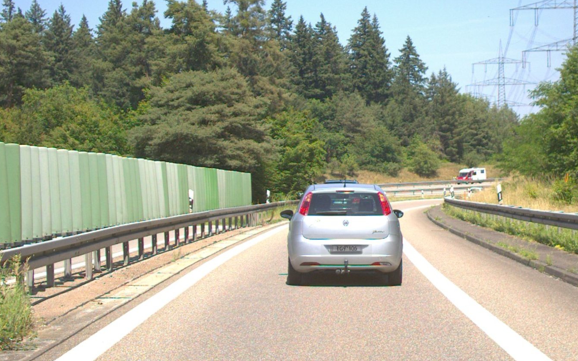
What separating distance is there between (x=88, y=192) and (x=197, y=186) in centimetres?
1314

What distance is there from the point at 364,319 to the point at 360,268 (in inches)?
148

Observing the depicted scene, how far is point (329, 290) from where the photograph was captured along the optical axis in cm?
2008

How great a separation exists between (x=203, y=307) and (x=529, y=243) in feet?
54.3

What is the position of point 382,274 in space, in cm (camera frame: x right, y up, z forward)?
(130, -131, 2059)

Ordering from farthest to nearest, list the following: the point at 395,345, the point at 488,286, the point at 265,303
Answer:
the point at 488,286 > the point at 265,303 > the point at 395,345

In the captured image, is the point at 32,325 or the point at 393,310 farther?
the point at 393,310

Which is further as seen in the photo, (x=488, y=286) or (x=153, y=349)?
(x=488, y=286)

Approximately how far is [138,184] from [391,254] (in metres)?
7.66

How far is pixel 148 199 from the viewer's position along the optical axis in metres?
27.4

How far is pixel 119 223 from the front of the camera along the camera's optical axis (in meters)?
24.2

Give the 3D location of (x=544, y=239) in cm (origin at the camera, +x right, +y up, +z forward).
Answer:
(574, -131, 3302)

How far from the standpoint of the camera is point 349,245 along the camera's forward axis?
19.8 meters

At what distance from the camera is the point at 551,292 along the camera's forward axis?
20335mm

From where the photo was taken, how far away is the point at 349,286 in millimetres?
21059

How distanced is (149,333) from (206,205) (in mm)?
21994

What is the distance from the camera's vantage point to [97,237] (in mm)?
20991

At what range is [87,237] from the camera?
20.1 meters

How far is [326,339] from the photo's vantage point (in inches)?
550

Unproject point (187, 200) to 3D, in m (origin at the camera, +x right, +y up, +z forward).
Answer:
(-2.28, -0.44, 33.17)

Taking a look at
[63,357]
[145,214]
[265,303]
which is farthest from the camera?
[145,214]

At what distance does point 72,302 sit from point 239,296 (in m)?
2.27

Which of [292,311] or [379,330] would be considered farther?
[292,311]
